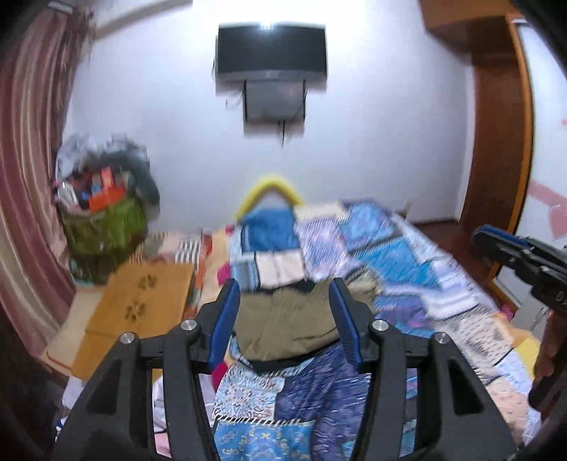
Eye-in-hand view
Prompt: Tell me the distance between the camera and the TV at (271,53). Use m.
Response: 1.07 metres

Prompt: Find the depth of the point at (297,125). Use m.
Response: 1.39 metres

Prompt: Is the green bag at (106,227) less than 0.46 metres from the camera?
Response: no

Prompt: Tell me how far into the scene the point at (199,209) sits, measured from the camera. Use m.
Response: 1.54 metres

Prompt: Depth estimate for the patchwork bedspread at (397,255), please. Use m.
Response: 0.68 metres

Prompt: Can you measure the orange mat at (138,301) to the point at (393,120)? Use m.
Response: 1.95 metres

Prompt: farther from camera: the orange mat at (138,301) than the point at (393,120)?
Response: no

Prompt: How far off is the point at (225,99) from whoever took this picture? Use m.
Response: 1.24 metres

